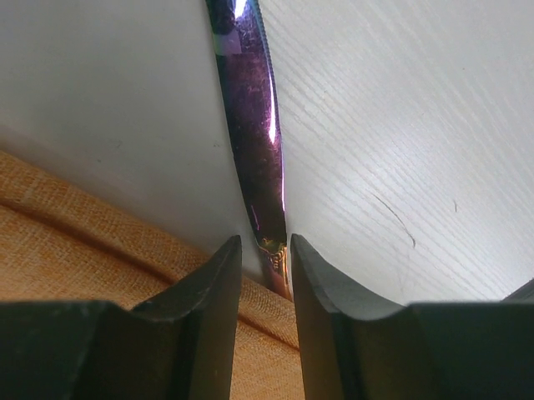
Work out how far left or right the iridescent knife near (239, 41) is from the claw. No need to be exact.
0.01 metres to the left
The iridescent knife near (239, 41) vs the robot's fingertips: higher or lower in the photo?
higher
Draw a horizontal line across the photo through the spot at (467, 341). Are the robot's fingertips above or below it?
above
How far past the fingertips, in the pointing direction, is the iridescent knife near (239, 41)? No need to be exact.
0.03 metres
